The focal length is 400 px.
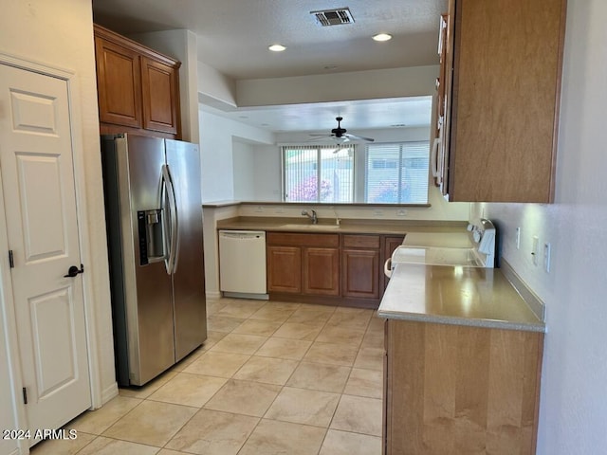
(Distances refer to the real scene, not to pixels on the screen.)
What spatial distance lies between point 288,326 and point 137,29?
9.70 ft

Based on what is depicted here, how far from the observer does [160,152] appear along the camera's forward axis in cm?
275

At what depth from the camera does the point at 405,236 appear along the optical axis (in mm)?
4117

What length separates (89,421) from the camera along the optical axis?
2.39 meters

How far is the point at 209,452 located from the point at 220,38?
10.2 feet

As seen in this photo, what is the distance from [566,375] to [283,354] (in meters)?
2.33

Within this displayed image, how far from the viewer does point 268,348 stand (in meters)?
3.44

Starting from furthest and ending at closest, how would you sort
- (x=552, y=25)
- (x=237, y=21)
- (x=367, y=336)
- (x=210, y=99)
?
(x=210, y=99) → (x=367, y=336) → (x=237, y=21) → (x=552, y=25)

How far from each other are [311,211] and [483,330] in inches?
140

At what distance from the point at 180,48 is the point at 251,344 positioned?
8.47ft

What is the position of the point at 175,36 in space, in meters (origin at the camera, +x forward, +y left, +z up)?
(3.29, 1.05, 1.57)

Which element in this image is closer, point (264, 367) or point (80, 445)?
point (80, 445)

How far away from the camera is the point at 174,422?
2377 millimetres

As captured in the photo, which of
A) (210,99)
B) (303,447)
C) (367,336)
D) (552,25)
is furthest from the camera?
(210,99)

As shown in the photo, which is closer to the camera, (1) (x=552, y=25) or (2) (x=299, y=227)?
(1) (x=552, y=25)

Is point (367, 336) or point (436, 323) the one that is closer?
point (436, 323)

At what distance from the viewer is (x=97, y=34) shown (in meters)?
2.53

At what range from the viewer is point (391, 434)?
176 centimetres

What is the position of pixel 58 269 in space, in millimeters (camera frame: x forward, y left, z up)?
(2227, 1369, -236)

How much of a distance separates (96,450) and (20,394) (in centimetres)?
48

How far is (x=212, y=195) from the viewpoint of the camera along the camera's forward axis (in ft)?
22.4

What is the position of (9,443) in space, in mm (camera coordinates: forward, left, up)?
(1956, 1445, -1058)

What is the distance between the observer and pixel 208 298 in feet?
16.2
